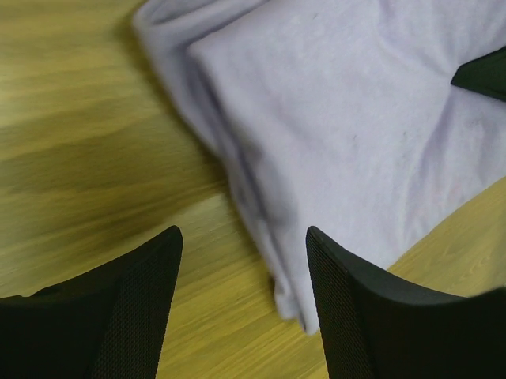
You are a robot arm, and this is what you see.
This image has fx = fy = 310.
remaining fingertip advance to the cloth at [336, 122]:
6.2 cm
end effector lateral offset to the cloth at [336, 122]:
right: 5.3 cm
